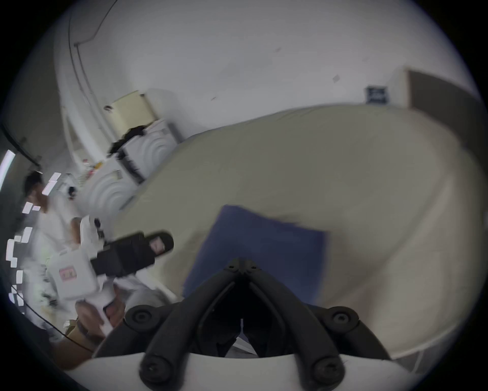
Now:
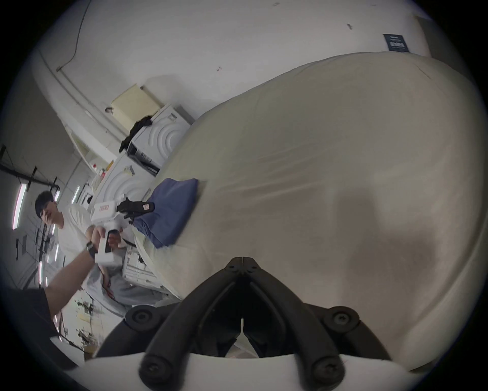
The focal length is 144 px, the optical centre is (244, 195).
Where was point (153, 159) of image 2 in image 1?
[141, 169]
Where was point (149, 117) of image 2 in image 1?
[144, 127]
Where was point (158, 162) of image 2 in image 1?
[144, 172]
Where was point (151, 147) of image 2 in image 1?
[140, 156]
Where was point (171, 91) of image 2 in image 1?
[168, 106]
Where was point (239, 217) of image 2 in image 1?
[208, 229]
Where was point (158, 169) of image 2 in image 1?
[142, 179]
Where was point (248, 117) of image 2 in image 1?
[228, 153]
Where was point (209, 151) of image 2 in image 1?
[193, 176]
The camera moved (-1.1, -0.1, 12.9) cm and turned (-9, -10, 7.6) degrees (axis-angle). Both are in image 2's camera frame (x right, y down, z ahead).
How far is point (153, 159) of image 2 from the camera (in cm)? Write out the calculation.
Match in image 1: (141, 169)
Lens distortion: too large to triangulate
Estimated depth ~ 102.0 cm
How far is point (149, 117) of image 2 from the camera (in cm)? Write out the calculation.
Match in image 1: (144, 127)
Lens distortion: too large to triangulate
Estimated depth ~ 98.1 cm
